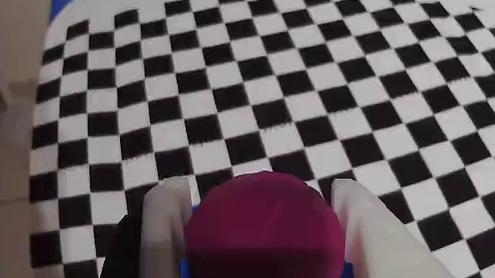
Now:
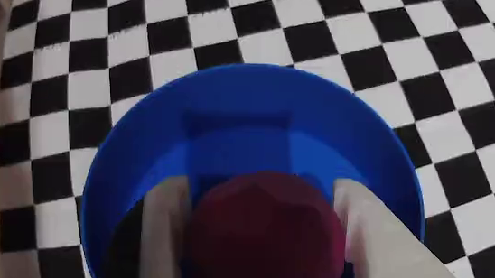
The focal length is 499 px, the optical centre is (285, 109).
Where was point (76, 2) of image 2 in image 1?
[91, 127]
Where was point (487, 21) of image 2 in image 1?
[445, 138]
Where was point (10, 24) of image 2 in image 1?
[33, 144]
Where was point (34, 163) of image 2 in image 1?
[67, 267]
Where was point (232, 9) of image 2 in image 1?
[226, 140]
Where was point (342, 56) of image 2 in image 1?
[319, 181]
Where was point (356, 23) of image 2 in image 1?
[330, 150]
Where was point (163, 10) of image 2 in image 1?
[167, 140]
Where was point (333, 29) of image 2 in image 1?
[311, 157]
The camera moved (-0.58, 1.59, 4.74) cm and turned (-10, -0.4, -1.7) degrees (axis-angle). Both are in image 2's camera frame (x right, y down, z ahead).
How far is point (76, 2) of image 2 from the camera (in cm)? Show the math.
In image 1: (91, 127)
Lens distortion: too large to triangulate
Depth ≈ 24.3 cm
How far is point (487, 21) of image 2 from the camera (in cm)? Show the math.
In image 1: (445, 138)
Lens distortion: too large to triangulate
Depth ≈ 22.9 cm
